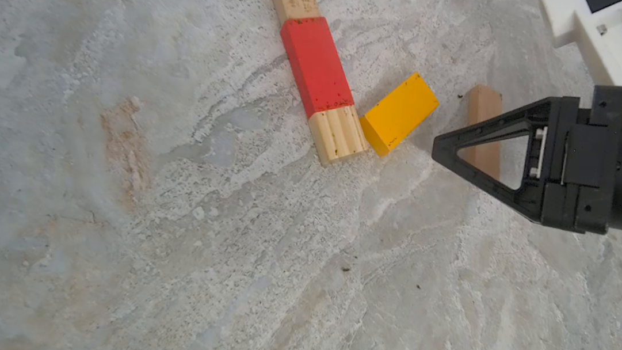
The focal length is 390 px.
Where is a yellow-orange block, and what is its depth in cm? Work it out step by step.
Pixel: (397, 114)
Endpoints: (384, 98), (412, 130)
Apparent size = sqrt((412 - 384)^2 + (130 - 98)^2) = 43 px
Physical size: about 2.9 cm
Depth = focal length * physical size / apparent size = 390 * 2.9 / 43 = 26.3 cm
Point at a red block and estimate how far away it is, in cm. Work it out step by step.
Pixel: (305, 35)
Endpoints: (301, 19), (330, 108)
Apparent size = sqrt((330 - 301)^2 + (108 - 19)^2) = 94 px
Physical size: about 5.9 cm
Depth = focal length * physical size / apparent size = 390 * 5.9 / 94 = 24.5 cm
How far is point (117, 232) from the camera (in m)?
0.191
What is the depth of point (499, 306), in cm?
28.4
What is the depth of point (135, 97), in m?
0.209
